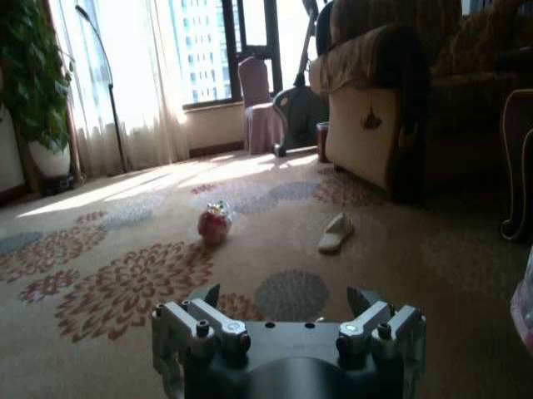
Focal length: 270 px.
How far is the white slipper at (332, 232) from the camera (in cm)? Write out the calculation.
Actual size ≈ 9.7 cm
Edges: (326, 227), (343, 241)
Size in pixels = √((343 - 326)² + (241 - 227)²) = 22 px
Distance = focal length · actual size / size in pixels = 270 · 9.7 / 22 = 119.0 cm
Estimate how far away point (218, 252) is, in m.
1.197
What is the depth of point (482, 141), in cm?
143.9
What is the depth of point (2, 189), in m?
2.617
